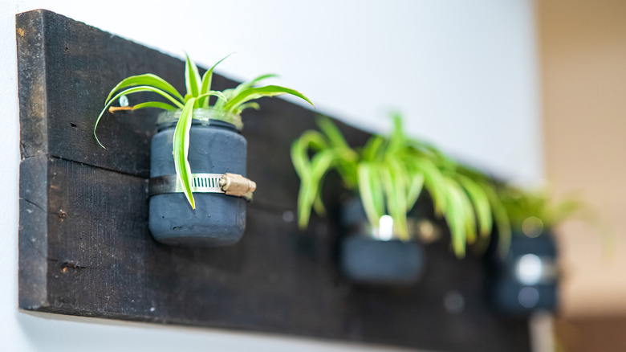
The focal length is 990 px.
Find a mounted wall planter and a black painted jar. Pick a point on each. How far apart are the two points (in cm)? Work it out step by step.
Mounted wall planter: at (198, 152), depth ≈ 84.3 cm
Black painted jar: at (202, 158), depth ≈ 84.3 cm
Gap in the image plane ≈ 0.7 cm
Depth gap = 84.3 − 84.3 = 0.0 cm
Distance = √(gap in the image plane² + depth gap²) = √(0.7² + 0.0²) = 0.7 cm
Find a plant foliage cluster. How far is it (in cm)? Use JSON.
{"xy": [399, 182], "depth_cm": 102.2}
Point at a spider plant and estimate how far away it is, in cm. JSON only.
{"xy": [189, 104], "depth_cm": 81.9}
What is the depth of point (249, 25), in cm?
102.6
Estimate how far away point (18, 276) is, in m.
0.80
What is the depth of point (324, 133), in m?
1.11
